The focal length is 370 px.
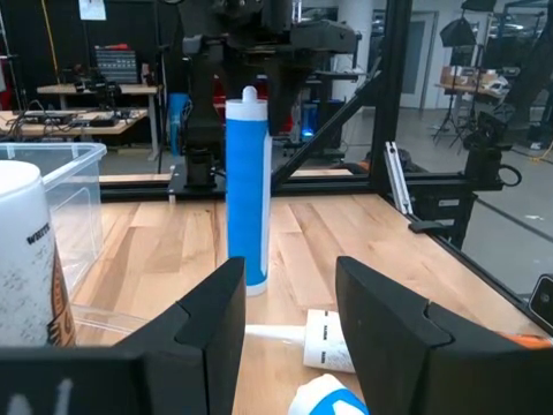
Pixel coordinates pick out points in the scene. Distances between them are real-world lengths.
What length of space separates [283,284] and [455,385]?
1.355 feet

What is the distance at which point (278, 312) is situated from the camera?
0.406 metres

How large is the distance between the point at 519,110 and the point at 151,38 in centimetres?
424.2

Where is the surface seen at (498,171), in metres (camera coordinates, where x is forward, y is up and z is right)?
(0.821, 0.078, 0.476)

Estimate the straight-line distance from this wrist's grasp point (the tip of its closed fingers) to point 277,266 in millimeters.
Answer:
394

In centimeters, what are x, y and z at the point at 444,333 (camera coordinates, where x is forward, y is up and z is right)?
(6.4, -2.1, 2.8)

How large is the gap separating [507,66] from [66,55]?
199.55 inches

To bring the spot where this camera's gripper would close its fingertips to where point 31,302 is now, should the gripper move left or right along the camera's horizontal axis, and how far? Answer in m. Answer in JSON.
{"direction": "left", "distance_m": 0.084}

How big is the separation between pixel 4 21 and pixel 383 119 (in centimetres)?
445.1

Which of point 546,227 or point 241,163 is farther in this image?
point 546,227

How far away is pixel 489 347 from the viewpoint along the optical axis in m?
0.060

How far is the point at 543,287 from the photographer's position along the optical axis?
1.290 ft

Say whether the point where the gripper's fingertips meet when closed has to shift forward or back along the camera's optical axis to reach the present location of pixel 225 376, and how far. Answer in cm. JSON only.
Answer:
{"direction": "back", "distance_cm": 3.5}

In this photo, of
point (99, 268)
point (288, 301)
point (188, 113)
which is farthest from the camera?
point (188, 113)

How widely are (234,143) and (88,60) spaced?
4.385 meters

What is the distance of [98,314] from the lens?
39.2cm

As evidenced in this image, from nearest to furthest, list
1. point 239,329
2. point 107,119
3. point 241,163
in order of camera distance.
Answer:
point 239,329 < point 241,163 < point 107,119

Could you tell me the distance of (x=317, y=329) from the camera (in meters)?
0.319

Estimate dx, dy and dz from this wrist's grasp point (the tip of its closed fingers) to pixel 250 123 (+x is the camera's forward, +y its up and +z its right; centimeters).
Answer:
(24.9, 10.0, -3.0)

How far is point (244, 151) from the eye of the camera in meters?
0.372

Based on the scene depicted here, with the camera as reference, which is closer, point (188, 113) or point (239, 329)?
point (239, 329)

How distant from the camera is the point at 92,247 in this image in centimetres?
48.8

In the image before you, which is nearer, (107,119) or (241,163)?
(241,163)

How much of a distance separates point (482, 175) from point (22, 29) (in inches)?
177.94

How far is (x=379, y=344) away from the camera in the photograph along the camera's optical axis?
0.078 m

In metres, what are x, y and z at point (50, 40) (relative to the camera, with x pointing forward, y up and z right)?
(3.781, 1.747, -2.377)

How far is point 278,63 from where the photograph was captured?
0.330m
